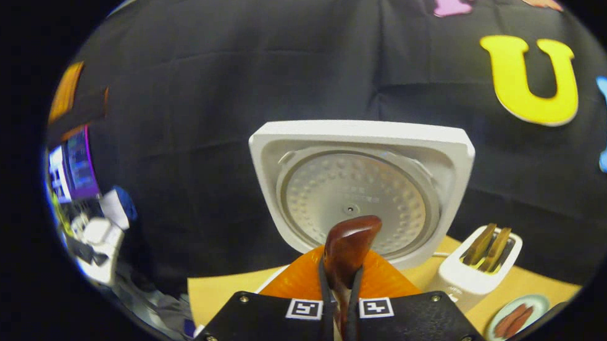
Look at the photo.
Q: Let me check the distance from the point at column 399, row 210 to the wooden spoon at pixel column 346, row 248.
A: ~132 millimeters
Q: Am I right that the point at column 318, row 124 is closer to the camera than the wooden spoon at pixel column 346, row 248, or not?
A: no
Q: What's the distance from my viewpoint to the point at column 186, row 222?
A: ~903 millimeters
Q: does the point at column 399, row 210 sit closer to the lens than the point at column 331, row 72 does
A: yes
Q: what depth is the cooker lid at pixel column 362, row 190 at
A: ~204 millimeters
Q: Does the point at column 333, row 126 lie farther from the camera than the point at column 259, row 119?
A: no
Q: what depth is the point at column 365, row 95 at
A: ~673 millimeters
